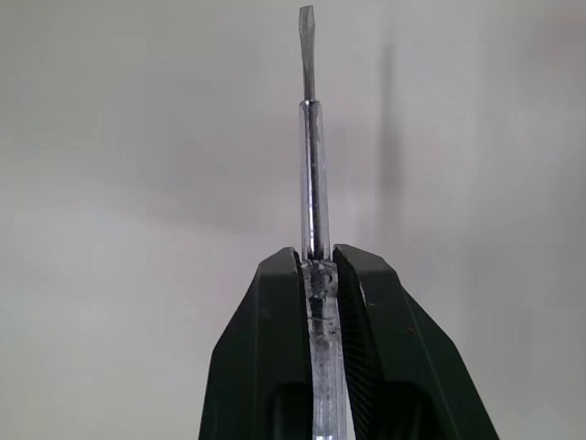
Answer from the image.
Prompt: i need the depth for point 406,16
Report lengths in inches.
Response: 5.3 inches

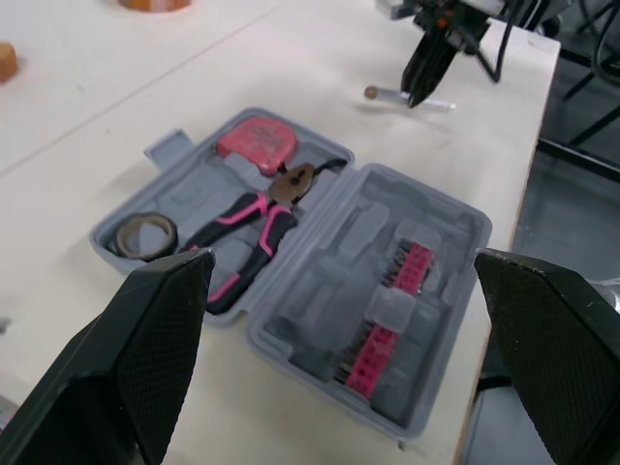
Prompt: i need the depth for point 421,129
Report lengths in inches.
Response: 16.5 inches

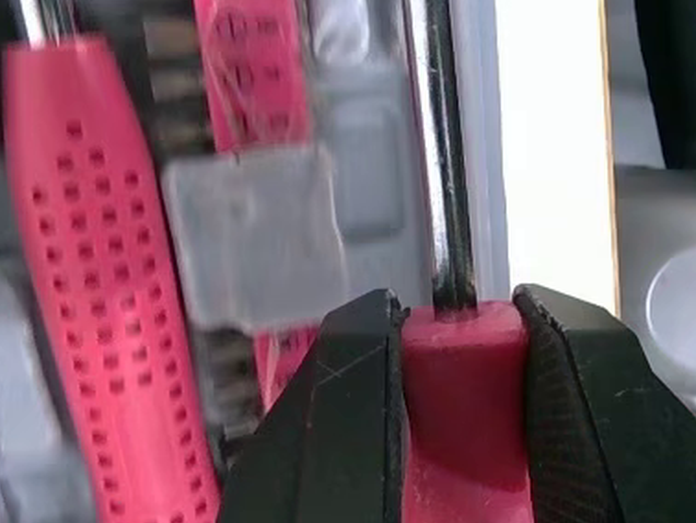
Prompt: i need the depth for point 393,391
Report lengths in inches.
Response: 2.9 inches

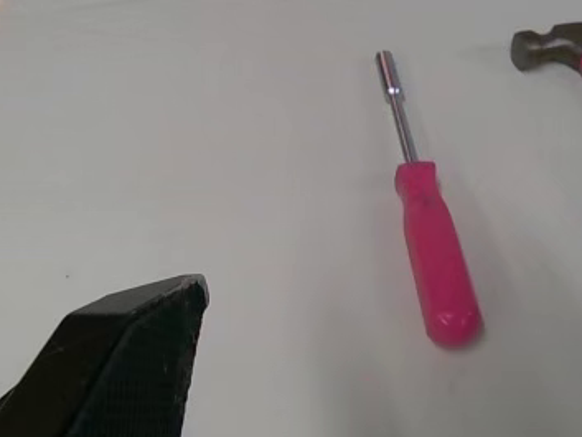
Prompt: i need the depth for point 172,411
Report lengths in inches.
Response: 3.4 inches

